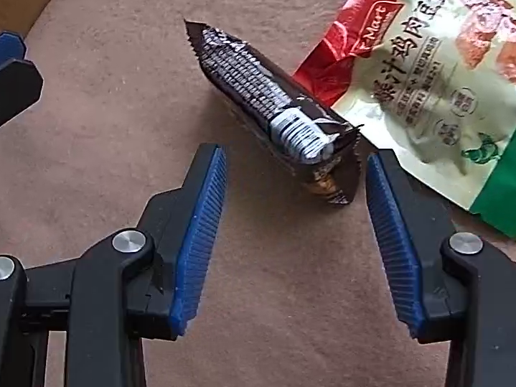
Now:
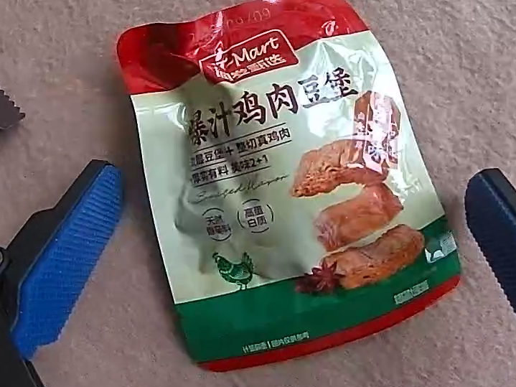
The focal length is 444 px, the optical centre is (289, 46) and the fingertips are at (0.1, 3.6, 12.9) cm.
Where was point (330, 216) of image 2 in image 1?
[504, 62]
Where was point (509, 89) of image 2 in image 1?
out of view
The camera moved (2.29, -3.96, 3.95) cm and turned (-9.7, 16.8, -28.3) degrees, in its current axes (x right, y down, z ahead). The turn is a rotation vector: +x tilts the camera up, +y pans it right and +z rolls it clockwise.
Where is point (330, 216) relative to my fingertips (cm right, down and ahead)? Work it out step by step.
Match in image 1: (504, 62)
Lens distortion: noticeable, but triangulation still works here
Without the rotation = (504, 62) rotated by (9.7, -16.8, 28.3) degrees = (351, 52)
Parallax in y = 52 - 216 = -164 px
Pixels from centre = 52 - 46 = 6 px
Depth = (focal length * move down - pixels from centre * move ahead) / parallax = (444 * (-3.96) - 6 * 3.95) / (-164) = (-1758.24 - 23.7) / (-164) = -1781.94 / (-164) = 10.9 cm
Right of the camera ~ 1.1 cm
Down from the camera ~ 4.4 cm
Offset = (right, down, depth) - fingertips = (1.1, 4.4, 10.9) - (0.1, 3.6, 12.9) = (1.0, 0.8, -2.0) cm
Between the fingers? yes
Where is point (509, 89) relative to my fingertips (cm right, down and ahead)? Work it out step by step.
Match in image 1: out of view, so can't triangulate
Estimated depth ~ 12.9 cm
Right of the camera ~ 7.0 cm
Down from the camera ~ 1.4 cm
Offset = (right, down, depth) - fingertips = (7.0, 1.4, 12.9) - (0.1, 3.6, 12.9) = (6.9, -2.2, 0.0) cm
Between the fingers? no
